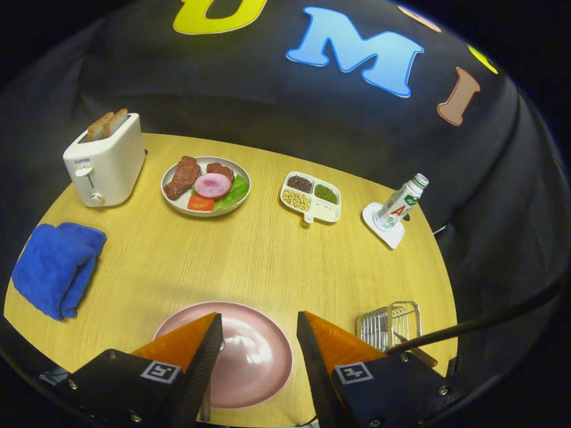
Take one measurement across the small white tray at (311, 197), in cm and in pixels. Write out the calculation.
Actual span ≈ 16.8 cm
Edge pixels: (281, 188), (341, 212)
Span in pixels = √((341 − 281)² + (212 − 188)²) = 65 px
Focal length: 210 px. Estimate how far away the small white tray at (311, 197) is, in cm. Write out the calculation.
Depth = focal length × actual span ÷ span in pixels = 210 × 16.8 ÷ 65 = 54.3 cm
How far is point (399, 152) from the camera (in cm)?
53.8
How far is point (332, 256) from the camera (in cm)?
43.1
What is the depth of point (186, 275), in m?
0.329
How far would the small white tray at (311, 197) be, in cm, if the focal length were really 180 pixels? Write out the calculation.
Depth = focal length × actual span ÷ span in pixels = 180 × 16.8 ÷ 65 = 46.5 cm
